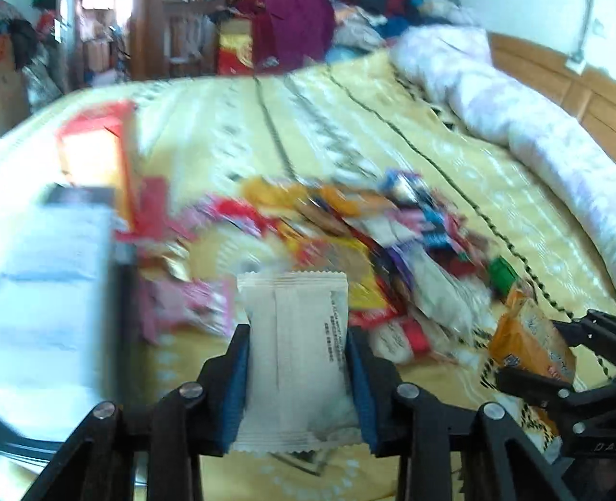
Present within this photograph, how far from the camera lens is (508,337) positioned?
5.89 inches

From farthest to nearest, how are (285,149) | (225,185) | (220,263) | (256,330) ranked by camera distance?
(285,149) → (225,185) → (220,263) → (256,330)

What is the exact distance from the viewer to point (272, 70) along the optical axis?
1.33m

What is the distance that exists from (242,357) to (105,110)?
284 millimetres

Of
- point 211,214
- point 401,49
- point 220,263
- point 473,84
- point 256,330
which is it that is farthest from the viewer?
point 401,49

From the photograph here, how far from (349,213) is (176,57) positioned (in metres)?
1.83

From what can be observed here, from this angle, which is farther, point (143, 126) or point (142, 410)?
point (143, 126)

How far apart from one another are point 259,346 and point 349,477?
14.2cm

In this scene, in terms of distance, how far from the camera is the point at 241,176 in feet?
1.44

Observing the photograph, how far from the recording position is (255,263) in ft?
1.00

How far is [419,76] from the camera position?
882 millimetres

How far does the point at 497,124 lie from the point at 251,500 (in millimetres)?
911

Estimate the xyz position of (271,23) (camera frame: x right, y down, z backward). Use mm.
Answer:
(-171, -1171, -1174)

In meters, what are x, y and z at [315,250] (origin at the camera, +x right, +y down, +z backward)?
(0.007, 0.000, -0.278)

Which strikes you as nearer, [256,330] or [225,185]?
[256,330]

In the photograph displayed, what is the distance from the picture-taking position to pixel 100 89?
0.82 metres

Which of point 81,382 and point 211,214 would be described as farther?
point 211,214

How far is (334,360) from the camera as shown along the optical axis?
0.10 meters

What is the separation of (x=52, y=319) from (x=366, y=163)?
21.37 inches

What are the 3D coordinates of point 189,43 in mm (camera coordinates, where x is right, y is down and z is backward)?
(-716, -1308, -1397)

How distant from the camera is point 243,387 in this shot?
90 millimetres

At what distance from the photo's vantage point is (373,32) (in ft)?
3.99

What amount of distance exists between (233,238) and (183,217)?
0.07 meters
